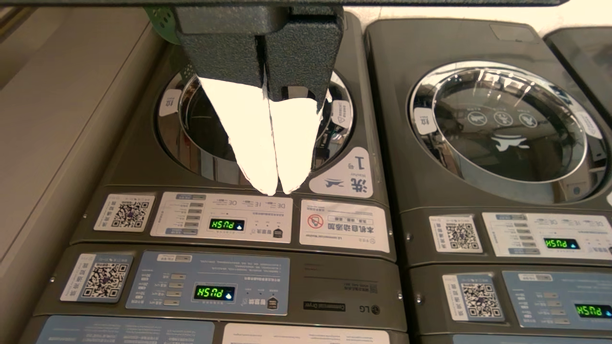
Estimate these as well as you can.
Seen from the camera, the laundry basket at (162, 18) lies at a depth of 987 mm.
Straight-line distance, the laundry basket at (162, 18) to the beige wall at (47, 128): 478 mm.
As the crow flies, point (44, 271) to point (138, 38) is 756 mm.
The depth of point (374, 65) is 1102 mm.
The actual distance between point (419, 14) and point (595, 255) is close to 999 mm.
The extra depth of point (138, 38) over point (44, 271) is 393 mm.
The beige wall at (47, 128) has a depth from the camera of 769 mm.
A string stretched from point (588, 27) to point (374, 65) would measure 911 mm.
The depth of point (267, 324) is 536 mm.
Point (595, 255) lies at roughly 652 mm from the camera.
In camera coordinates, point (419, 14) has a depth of 1224 mm.
